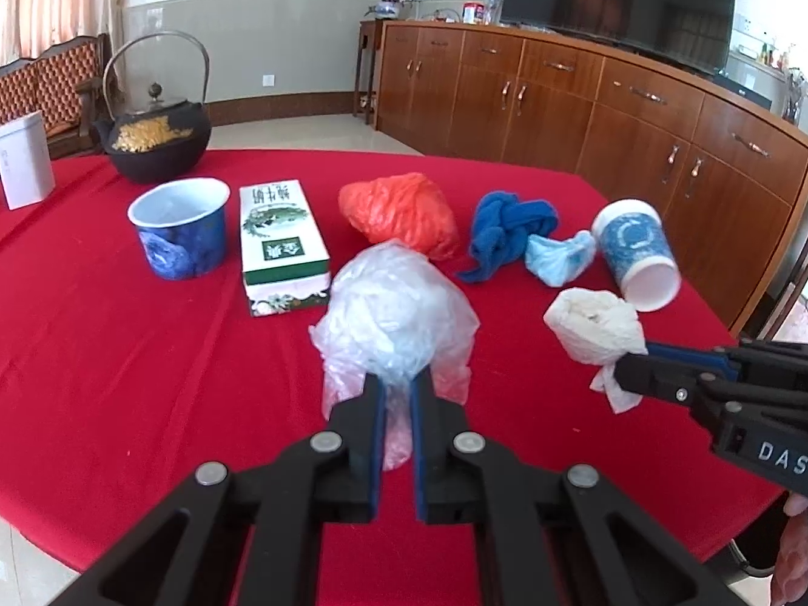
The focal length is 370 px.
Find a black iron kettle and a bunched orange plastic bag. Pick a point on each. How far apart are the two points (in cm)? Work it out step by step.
Black iron kettle: at (155, 142), depth ≈ 33.4 cm
Bunched orange plastic bag: at (401, 212), depth ≈ 24.9 cm
Offset in the image plane ≈ 29.7 cm
Depth offset = 33.4 − 24.9 = 8.5 cm
Distance = √(offset in the image plane² + depth offset²) = √(29.7² + 8.5²) = 30.9 cm
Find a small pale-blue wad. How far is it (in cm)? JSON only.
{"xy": [558, 258], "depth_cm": 25.6}
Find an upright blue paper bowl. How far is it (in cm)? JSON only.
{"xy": [179, 233], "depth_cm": 21.7}
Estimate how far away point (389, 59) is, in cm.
200.5
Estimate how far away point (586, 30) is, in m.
1.18
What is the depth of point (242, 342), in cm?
20.2
